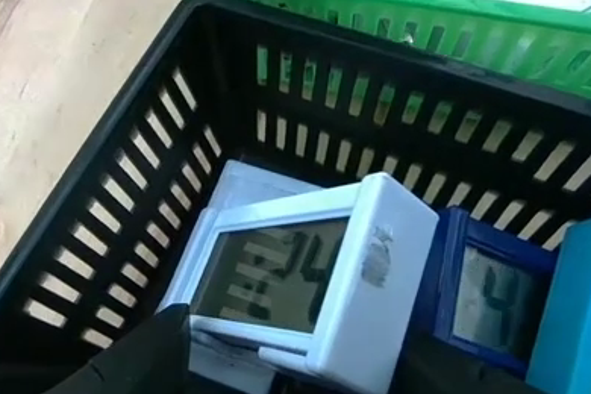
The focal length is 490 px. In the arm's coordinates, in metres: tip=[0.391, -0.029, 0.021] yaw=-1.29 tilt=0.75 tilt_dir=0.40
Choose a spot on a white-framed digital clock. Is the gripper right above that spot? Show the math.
White-framed digital clock: pixel (299, 278)
Where the gripper would land: (272, 320)
Gap right in the picture ≈ 0.005 m
Gap up in the picture ≈ 0.004 m
Picture right, in the arm's axes = (cos(yaw), sin(yaw)) = (cos(-1.29), sin(-1.29)) = (0.277, -0.961)
Picture up, in the arm's axes = (-sin(yaw), cos(yaw)) = (0.961, 0.277)
Move = gap right × picture right + gap up × picture up = 0.005 × (0.277, -0.961) + 0.004 × (0.961, 0.277) = (0.005, -0.004) m
Goal = tip + move = (0.391, -0.029) + (0.005, -0.004) = (0.396, -0.033) m
Distance to move = √(0.005² + (-0.004)²) = 0.006 m
Lined up (within 0.02 m)? 0.006 < 0.02, so yes
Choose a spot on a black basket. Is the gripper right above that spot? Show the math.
Black basket: pixel (261, 87)
Where the gripper would land: (272, 320)
Gap right in the picture ≈ -0.001 m
Gap up in the picture ≈ 0.069 m
Picture right, in the arm's axes = (cos(yaw), sin(yaw)) = (cos(-1.29), sin(-1.29)) = (0.277, -0.961)
Picture up, in the arm's axes = (-sin(yaw), cos(yaw)) = (0.961, 0.277)
Move = gap right × picture right + gap up × picture up = -0.001 × (0.277, -0.961) + 0.069 × (0.961, 0.277) = (0.066, 0.020) m
Goal = tip + move = (0.391, -0.029) + (0.066, 0.020) = (0.457, -0.009) m
Distance to move = √(0.066² + 0.020²) = 0.069 m
Lined up (within 0.02 m)? 0.069 ≥ 0.02, so no
